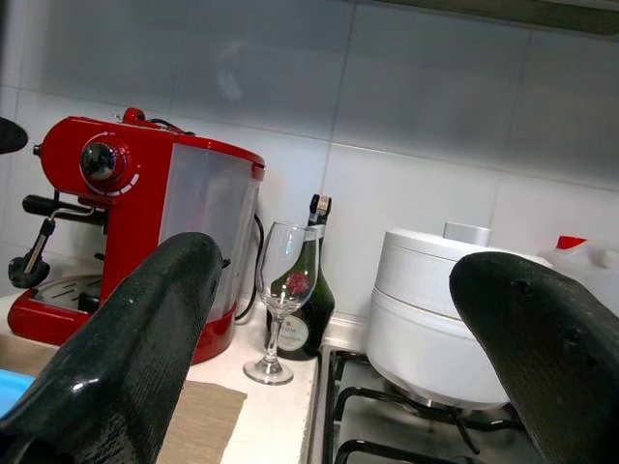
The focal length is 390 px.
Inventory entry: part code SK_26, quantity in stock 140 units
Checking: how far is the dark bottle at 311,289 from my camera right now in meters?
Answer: 0.491 m.
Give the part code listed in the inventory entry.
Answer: The part code is SK_26.
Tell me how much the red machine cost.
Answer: Can't tell from the photo.
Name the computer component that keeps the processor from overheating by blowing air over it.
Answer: The cooling fan.
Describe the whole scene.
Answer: A red coffee machine stands on a light counter at the left, with an empty wine glass and a dark bottle beside it. To the right, a white lidded pot sits on a gas stove, and pale tiles cover the wall behind. Two dark gripper fingers reach in from the lower left and the right.
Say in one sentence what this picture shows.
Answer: A kitchen counter and a gas stove with some household items on them, seen between the dark fingers of a gripper.
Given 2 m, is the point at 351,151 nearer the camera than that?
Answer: Yes.
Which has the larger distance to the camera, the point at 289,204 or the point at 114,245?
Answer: The point at 289,204.
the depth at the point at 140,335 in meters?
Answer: 0.061 m.
